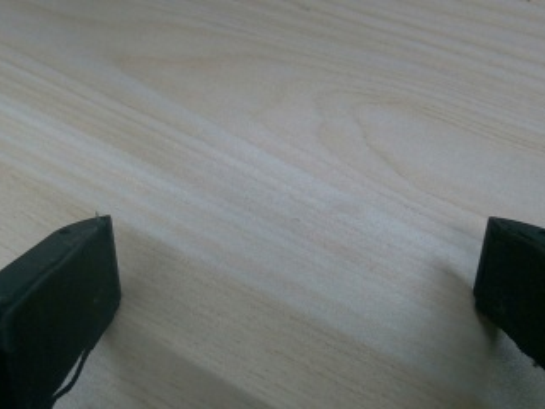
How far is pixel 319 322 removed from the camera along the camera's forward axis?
95 mm

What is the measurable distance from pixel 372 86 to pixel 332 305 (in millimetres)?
79

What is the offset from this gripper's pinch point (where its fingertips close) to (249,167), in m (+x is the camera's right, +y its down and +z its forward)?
(-0.013, -0.018, 0.002)

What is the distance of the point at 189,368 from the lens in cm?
8.9

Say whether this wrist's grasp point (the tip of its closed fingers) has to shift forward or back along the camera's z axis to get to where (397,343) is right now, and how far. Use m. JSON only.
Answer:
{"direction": "back", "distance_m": 0.020}

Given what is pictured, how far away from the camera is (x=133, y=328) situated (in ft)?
0.31

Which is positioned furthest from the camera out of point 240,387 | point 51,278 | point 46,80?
point 46,80

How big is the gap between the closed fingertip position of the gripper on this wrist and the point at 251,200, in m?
0.01

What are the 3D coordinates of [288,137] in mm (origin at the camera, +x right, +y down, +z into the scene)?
(5, -22, 121)

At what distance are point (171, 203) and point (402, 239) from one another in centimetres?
6.8

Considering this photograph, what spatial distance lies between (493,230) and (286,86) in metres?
0.08

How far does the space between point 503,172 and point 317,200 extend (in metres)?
0.06

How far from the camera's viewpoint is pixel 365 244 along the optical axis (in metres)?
0.10

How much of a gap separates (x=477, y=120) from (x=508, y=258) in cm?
6.6

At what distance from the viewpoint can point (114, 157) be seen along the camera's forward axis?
11.6 centimetres

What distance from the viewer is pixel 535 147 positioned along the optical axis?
121 mm

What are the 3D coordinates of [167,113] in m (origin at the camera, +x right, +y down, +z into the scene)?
(-0.035, -0.031, 0.124)

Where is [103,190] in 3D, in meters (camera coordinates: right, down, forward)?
(-0.051, -0.004, 0.111)

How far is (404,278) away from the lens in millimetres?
100

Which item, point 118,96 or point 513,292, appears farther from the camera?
point 118,96

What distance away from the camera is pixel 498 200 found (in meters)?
0.11

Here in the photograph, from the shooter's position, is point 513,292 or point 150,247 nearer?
point 513,292

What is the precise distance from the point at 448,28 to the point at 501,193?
74mm

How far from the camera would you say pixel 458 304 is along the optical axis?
0.321 ft

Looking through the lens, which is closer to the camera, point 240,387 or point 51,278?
point 51,278

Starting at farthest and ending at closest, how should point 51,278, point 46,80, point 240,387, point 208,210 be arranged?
point 46,80
point 208,210
point 240,387
point 51,278

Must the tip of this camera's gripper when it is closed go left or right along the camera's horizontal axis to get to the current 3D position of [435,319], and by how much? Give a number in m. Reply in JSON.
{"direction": "right", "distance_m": 0.036}
